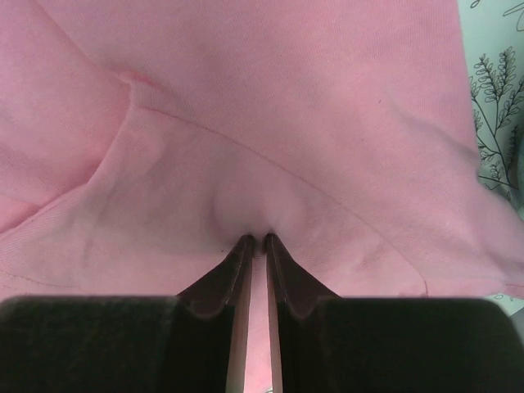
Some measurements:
Robot, is the pink cloth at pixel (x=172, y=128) under 50 millimetres from your finger tips? True or false? false
